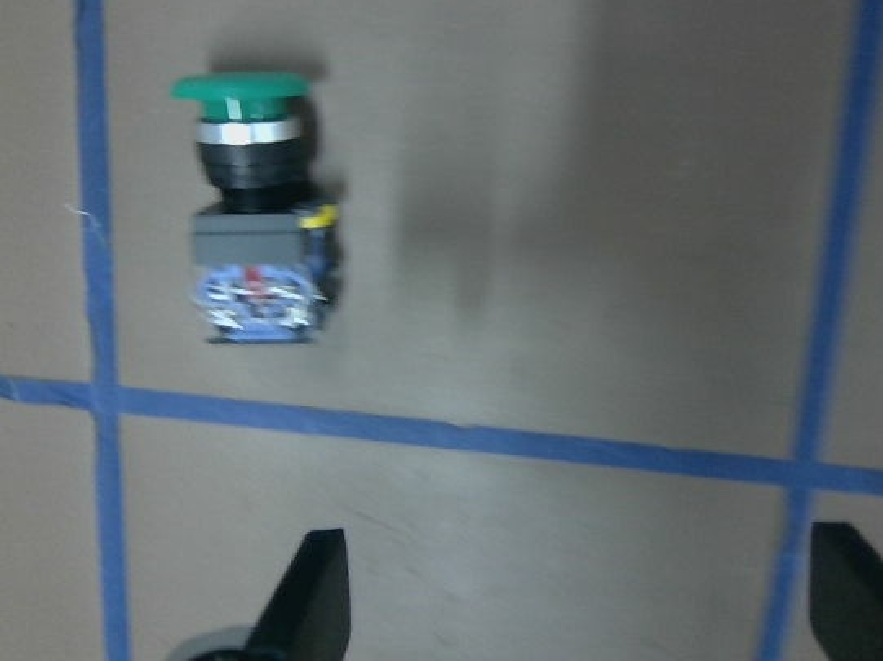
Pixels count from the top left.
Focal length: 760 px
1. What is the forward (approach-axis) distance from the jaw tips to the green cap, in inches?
2.4
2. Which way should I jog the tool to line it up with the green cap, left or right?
left
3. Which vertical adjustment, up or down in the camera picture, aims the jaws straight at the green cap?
up
